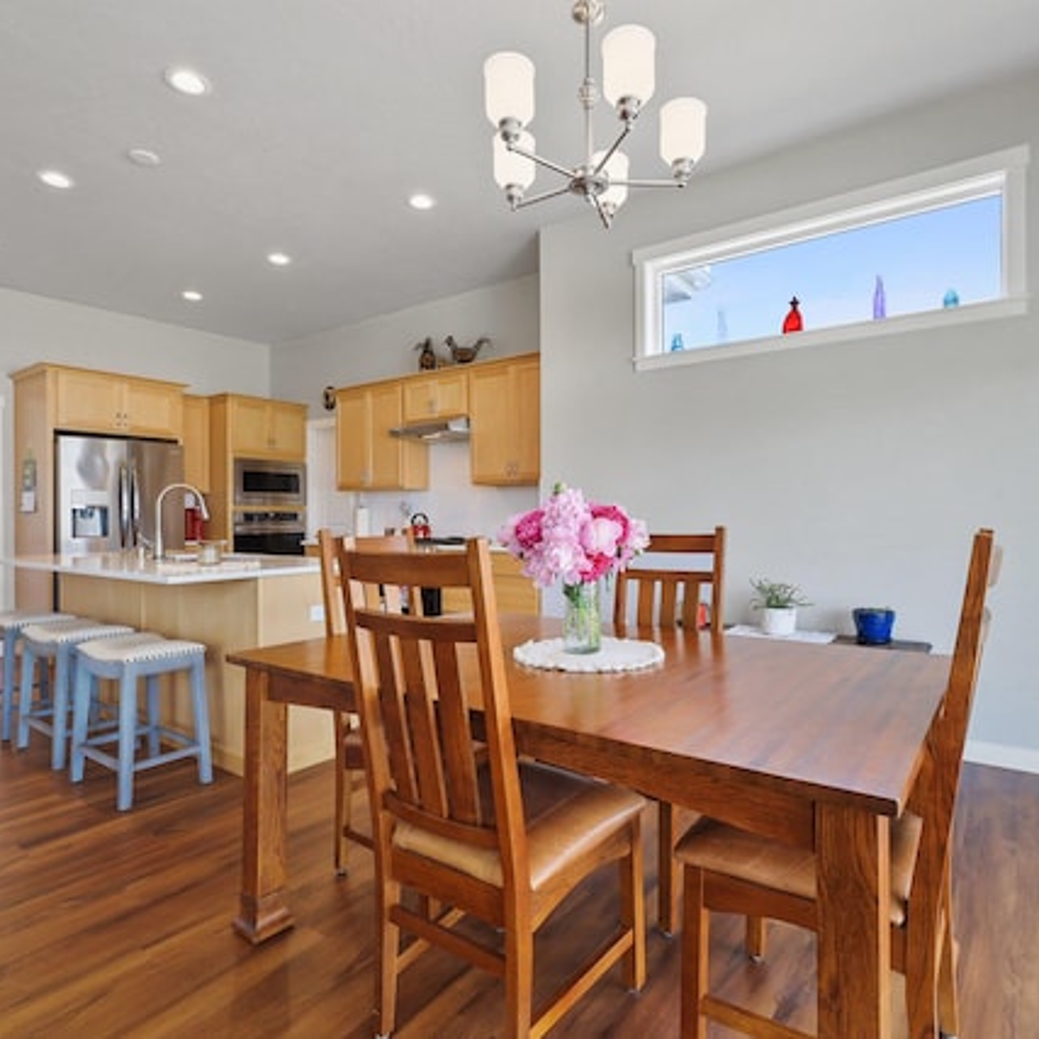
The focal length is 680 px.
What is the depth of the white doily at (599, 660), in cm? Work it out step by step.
Edge pixels: (512, 654), (665, 655)
Actual size ≈ 37.4 cm
Size in pixels = sqrt((665 - 512)^2 + (655 - 654)^2) = 153 px
Depth = focal length * actual size / size in pixels = 680 * 37.4 / 153 = 166.2 cm
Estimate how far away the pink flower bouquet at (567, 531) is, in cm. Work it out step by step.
Edge pixels: (526, 575), (625, 509)
Actual size ≈ 27.4 cm
Size in pixels = sqrt((625 - 526)^2 + (575 - 509)^2) = 119 px
Depth = focal length * actual size / size in pixels = 680 * 27.4 / 119 = 156.6 cm
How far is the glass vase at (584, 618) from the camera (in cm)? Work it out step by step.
Edge pixels: (582, 581), (582, 655)
Actual size ≈ 18.2 cm
Size in pixels = 655 - 581 = 74 px
Depth = focal length * actual size / size in pixels = 680 * 18.2 / 74 = 167.2 cm
